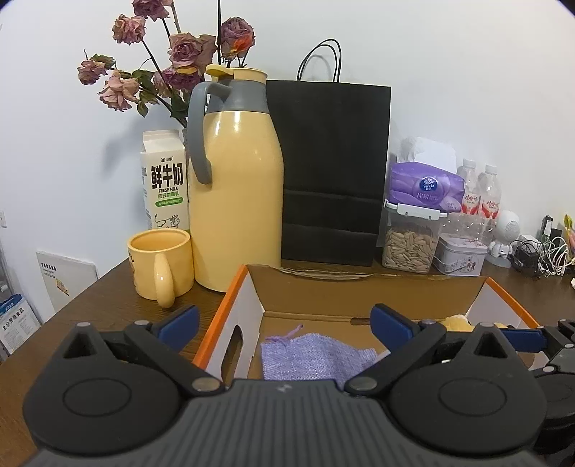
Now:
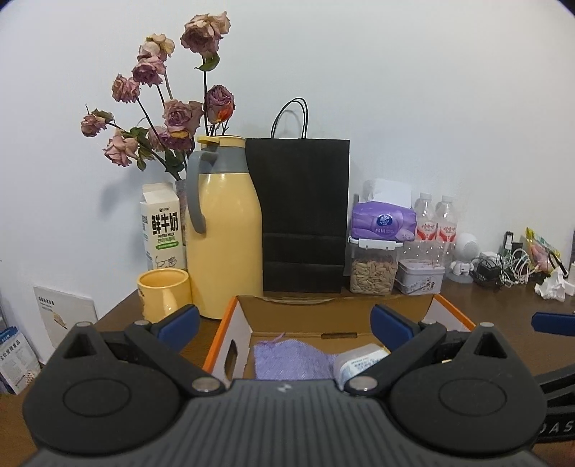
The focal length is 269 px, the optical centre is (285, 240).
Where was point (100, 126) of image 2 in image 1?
[99, 72]
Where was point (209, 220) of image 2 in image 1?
[217, 168]
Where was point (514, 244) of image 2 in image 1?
[553, 231]
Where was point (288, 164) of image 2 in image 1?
[317, 110]
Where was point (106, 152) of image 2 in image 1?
[101, 95]
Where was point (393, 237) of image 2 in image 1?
[437, 206]
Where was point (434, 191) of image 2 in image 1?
[477, 160]
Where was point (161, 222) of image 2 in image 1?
[162, 174]
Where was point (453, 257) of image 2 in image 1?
[493, 237]
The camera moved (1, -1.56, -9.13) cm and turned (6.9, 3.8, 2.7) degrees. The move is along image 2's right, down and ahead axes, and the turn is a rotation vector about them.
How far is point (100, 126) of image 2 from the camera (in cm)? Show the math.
Same point in image 1: (99, 72)
Lens distortion: too large to triangulate
Depth by eye ≈ 46.0 cm
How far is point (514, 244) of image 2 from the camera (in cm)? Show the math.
Same point in image 1: (553, 231)
Lens distortion: too large to triangulate
Depth by eye ≈ 59.7 cm
